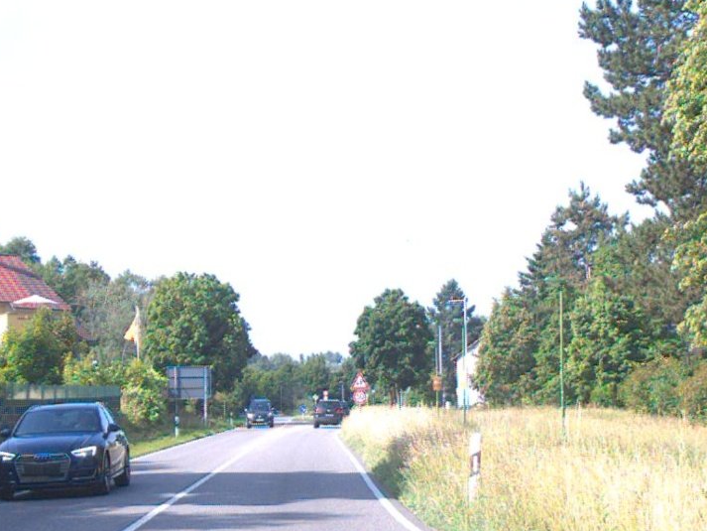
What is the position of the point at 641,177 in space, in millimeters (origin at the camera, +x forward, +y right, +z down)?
(51811, 9138, -2660)

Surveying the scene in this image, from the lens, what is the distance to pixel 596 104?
5482 centimetres

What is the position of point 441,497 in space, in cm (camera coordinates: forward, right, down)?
(1910, 106, 265)

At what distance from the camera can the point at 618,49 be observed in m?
55.4

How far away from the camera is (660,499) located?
37.6ft

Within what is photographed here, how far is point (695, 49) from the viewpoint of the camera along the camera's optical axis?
98.9ft

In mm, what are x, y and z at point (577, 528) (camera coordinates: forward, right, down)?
(12256, 1718, 1921)

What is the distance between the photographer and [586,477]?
14439mm

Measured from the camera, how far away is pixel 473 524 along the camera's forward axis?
54.4 feet

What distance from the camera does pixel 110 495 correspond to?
25.2 m

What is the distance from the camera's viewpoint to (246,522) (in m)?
18.8

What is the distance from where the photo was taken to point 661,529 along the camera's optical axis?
11.0 meters
